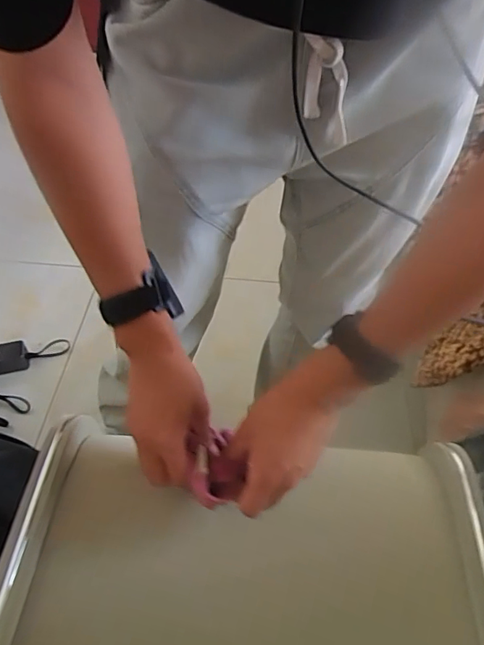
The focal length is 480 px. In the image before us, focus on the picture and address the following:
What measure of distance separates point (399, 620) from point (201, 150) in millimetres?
553

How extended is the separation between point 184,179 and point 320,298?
0.728 feet

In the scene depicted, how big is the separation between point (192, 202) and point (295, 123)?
12.2cm

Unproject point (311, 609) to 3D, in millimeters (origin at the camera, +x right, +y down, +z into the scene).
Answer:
(83, 347, 559)

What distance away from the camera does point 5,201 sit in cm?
171.3

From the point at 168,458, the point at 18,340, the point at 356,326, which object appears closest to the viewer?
the point at 356,326

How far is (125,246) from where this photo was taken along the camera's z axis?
15.36 inches

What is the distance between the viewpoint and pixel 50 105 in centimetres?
34.2

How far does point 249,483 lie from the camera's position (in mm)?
394

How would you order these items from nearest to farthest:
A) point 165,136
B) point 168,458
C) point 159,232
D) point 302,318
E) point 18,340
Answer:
point 168,458 < point 165,136 < point 159,232 < point 302,318 < point 18,340

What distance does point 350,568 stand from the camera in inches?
22.60

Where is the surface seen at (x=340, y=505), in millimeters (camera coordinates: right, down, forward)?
(126, 237, 605)

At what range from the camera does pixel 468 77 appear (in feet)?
1.490

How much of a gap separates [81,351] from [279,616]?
2.499ft

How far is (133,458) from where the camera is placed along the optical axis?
0.575m

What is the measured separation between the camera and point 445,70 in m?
0.449

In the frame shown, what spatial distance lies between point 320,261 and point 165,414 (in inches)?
10.95

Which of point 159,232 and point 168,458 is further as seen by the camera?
point 159,232

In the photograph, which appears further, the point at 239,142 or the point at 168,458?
the point at 239,142

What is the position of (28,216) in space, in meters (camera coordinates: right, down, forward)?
(-0.765, -0.376, 1.749)

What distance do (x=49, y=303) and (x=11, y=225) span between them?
2.273 ft

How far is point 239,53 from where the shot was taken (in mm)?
425

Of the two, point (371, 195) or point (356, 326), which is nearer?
point (356, 326)
